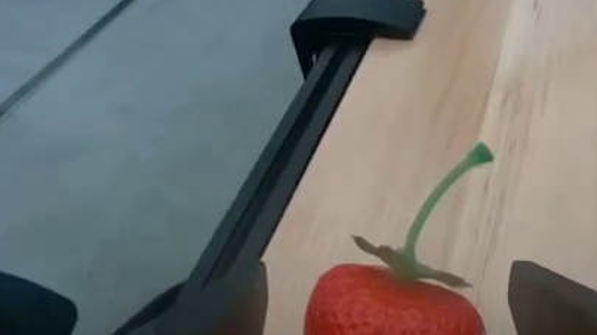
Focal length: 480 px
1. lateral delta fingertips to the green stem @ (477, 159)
Maybe 1.2in right.
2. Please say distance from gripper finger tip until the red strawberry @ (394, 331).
The fingertips are 0.7in from the red strawberry @ (394, 331).
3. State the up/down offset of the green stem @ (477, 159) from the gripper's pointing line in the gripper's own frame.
Should be 0.5in up.
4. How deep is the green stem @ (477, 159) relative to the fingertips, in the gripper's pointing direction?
About 2.0in along the axis.
